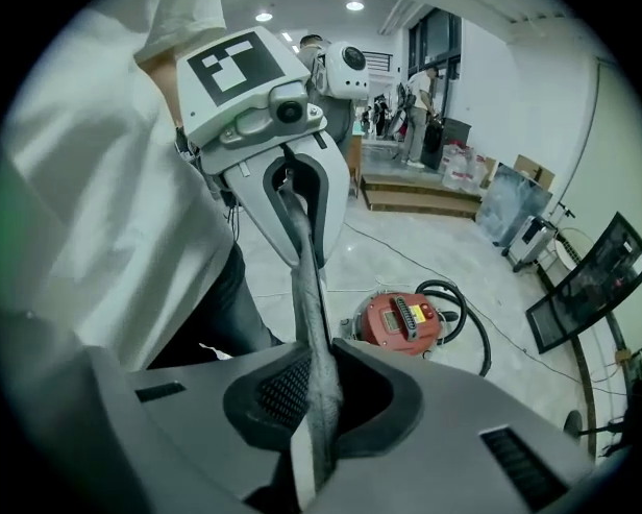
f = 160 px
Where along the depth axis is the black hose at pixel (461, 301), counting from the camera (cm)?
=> roughly 66 centimetres
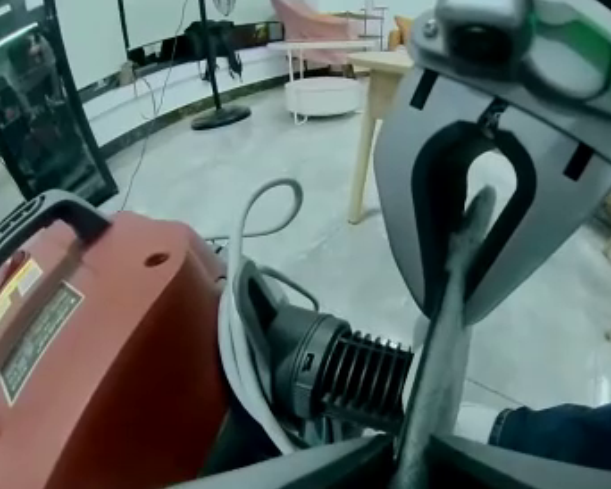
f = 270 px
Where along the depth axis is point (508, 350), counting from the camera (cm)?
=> roughly 46 centimetres
